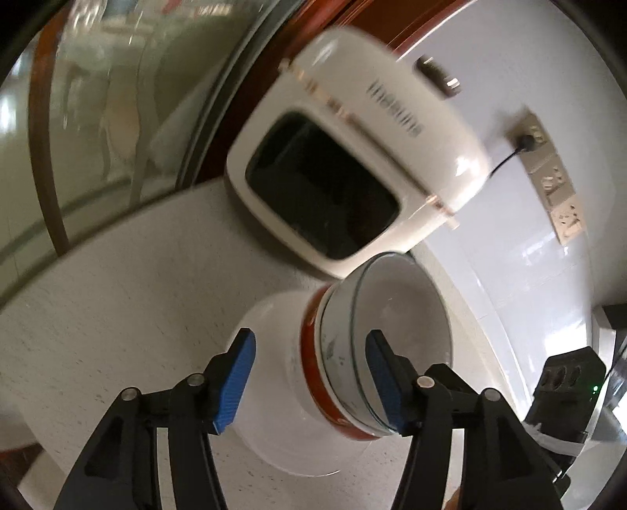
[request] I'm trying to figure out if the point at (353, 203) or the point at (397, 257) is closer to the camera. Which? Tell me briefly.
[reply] The nearer one is the point at (397, 257).
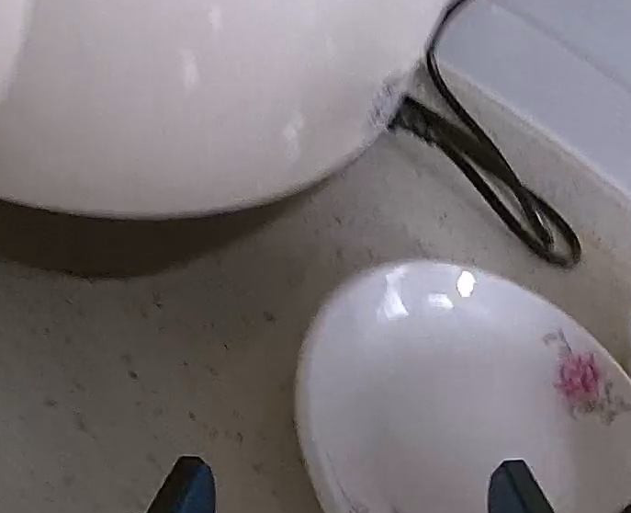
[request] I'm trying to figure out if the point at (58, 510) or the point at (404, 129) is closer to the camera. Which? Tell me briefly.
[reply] The nearer one is the point at (58, 510).
